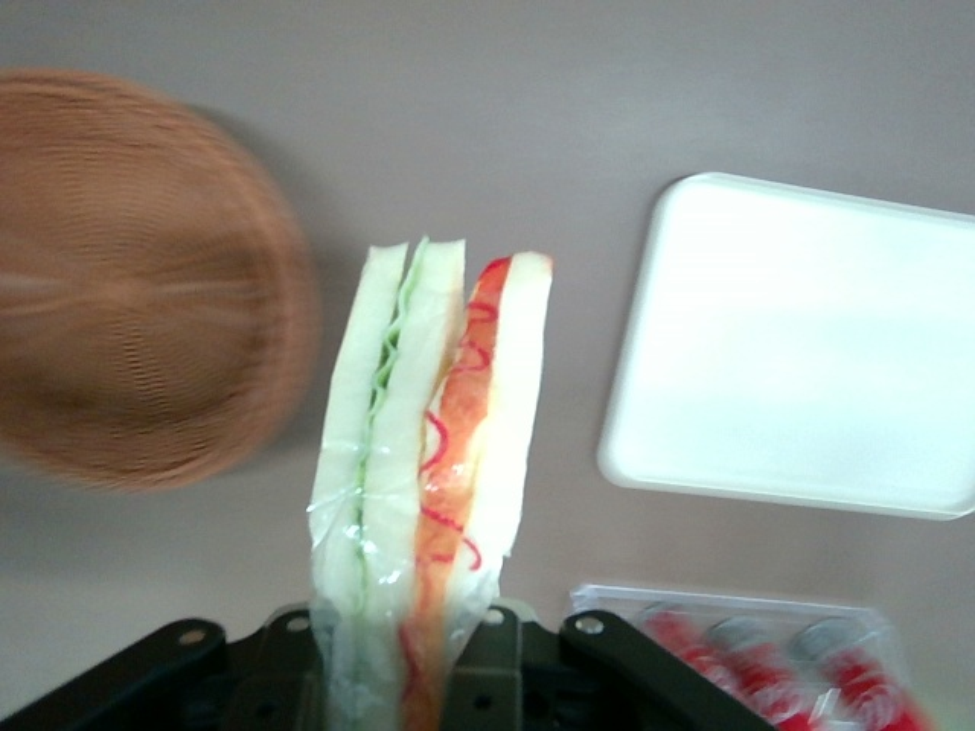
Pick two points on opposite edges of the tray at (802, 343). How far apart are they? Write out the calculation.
Real size ≈ 28.0 cm
Edge pixels: (783, 502), (816, 190)
Apparent size = √((816 − 783)² + (502 − 190)²) = 314 px
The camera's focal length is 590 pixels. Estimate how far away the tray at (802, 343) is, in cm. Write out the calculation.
Distance = focal length × real size ÷ apparent size = 590 × 28.0 ÷ 314 = 52.6 cm
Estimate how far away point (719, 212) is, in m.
0.466
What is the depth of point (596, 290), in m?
0.482
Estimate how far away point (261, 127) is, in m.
0.429
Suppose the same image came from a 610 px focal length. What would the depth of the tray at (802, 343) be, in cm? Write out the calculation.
Distance = focal length × real size ÷ apparent size = 610 × 28.0 ÷ 314 = 54.4 cm
